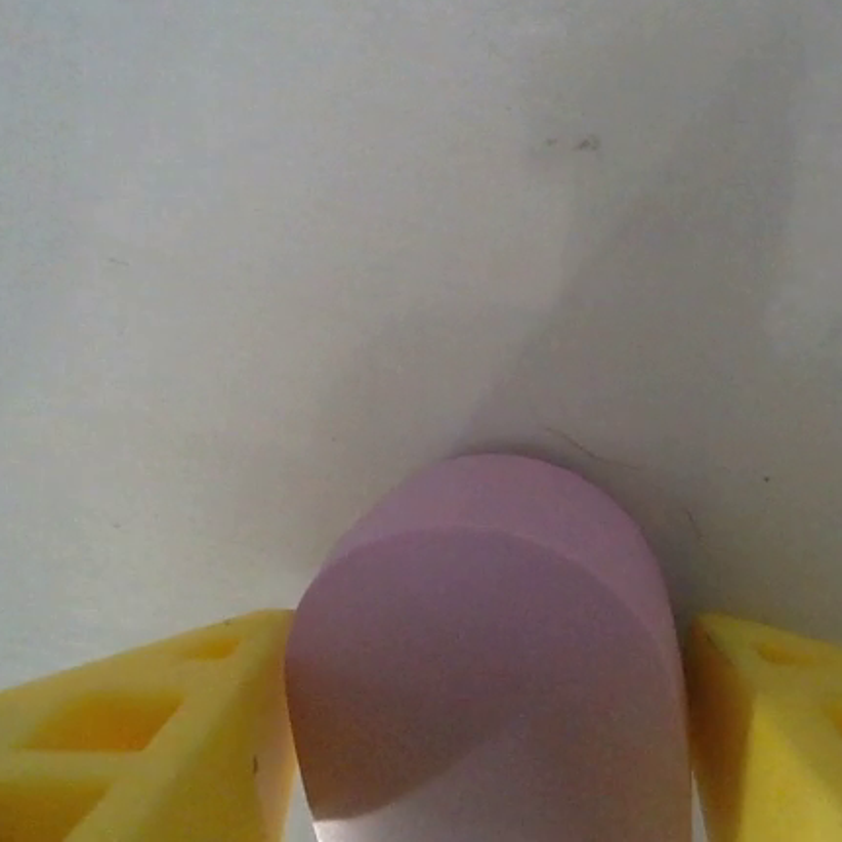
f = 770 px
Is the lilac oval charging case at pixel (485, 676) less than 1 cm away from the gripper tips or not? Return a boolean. false
